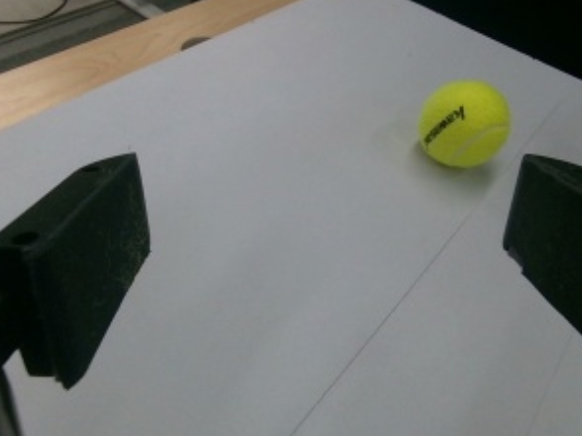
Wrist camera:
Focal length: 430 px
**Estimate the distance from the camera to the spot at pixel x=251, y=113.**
~35.9 cm

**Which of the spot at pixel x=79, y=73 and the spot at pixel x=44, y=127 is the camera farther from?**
The spot at pixel x=79, y=73

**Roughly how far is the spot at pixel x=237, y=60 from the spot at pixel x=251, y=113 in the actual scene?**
~8.0 cm

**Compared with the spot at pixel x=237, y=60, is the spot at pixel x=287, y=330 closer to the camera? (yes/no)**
Yes

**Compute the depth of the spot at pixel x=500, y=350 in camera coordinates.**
~25.0 cm

